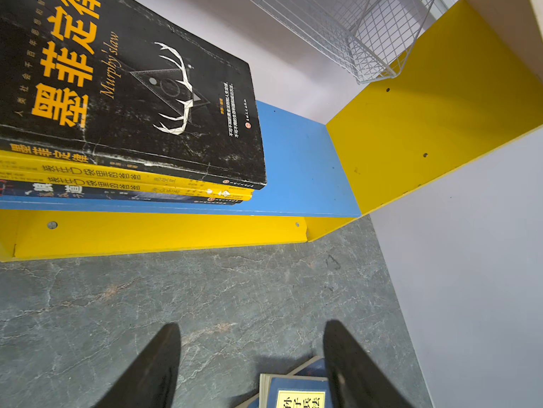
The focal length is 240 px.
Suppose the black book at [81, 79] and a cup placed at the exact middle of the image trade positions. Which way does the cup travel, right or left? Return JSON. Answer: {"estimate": "left"}
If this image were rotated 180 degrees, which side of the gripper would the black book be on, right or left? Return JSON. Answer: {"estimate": "right"}
